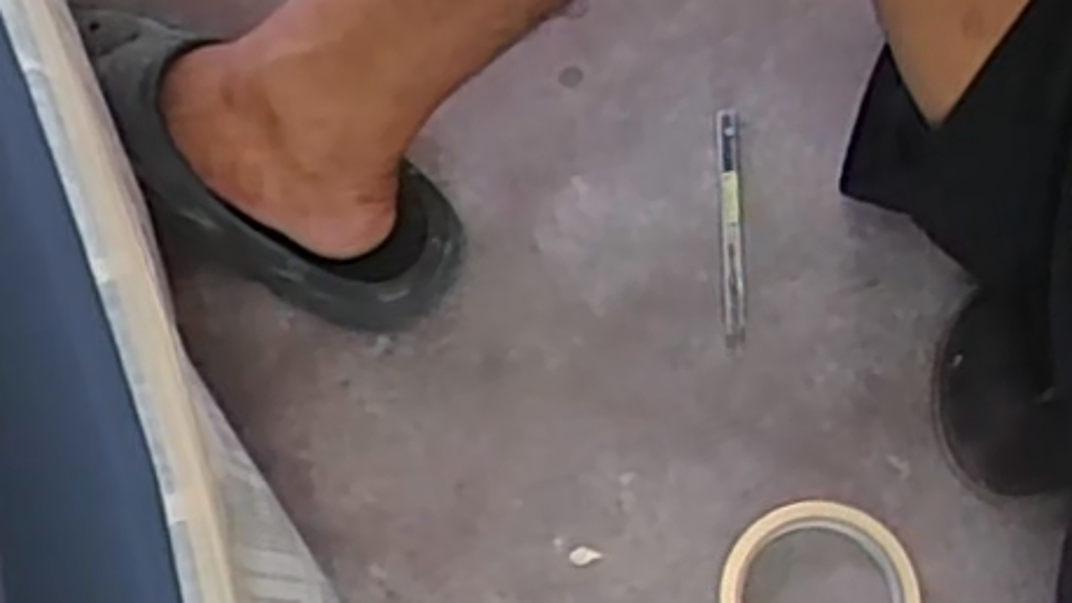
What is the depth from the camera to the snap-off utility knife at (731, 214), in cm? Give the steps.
Edges: (728, 109), (736, 346)
Real size across the line of sight ≈ 13.1 cm
Size in pixels = √((736 − 728)² + (346 − 109)²) = 237 px
Focal length ≈ 1310 px
Depth = focal length × real size ÷ size in pixels = 1310 × 13.1 ÷ 237 = 72.4 cm
